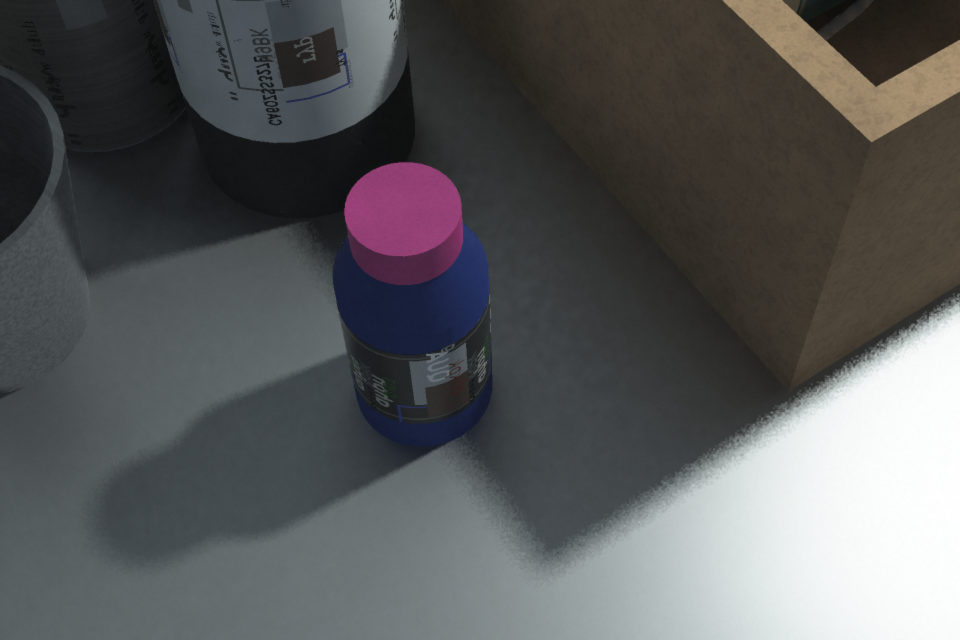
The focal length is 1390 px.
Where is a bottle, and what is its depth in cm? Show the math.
Pixel: (414, 306)
Edge pixels: (339, 313), (489, 295)
Span in the image = sqrt((489 - 339)^2 + (313 - 295)^2) = 151 px
Physical span: about 4.1 cm
Depth = focal length * physical span / span in the image = 1390 * 4.1 / 151 = 37.7 cm
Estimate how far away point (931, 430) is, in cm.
42.0
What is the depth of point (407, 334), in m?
0.367
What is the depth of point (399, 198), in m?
0.357
